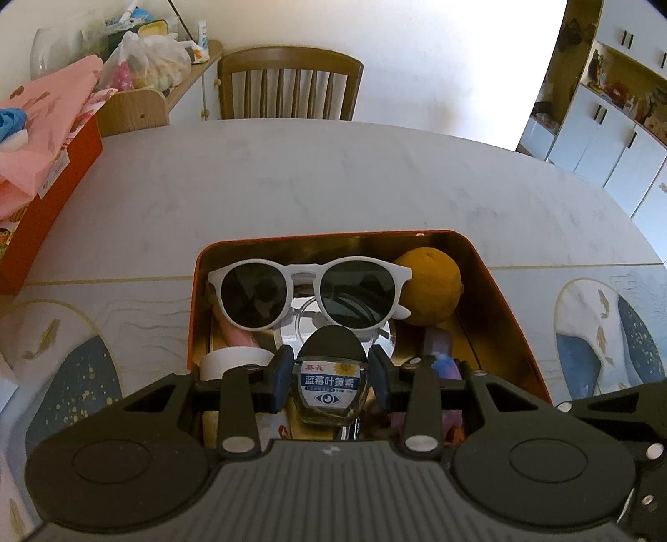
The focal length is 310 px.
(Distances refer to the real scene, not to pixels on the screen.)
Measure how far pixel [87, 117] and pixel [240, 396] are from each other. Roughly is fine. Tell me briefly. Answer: They're about 31 cm apart.
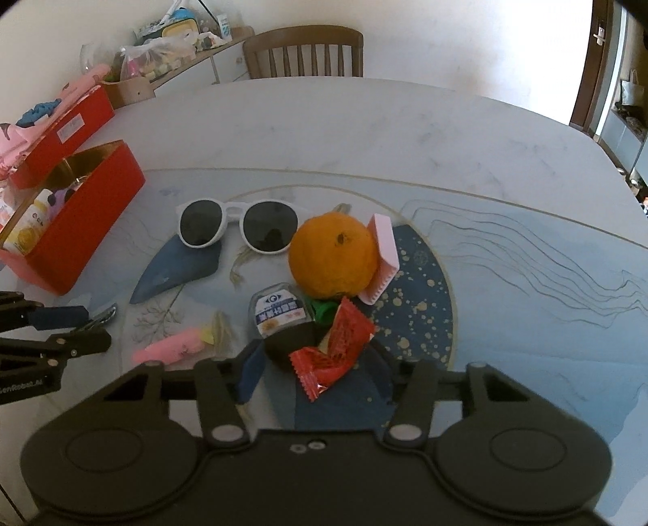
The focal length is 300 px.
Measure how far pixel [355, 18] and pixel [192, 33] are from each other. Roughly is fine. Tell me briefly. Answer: They're about 56 cm apart.
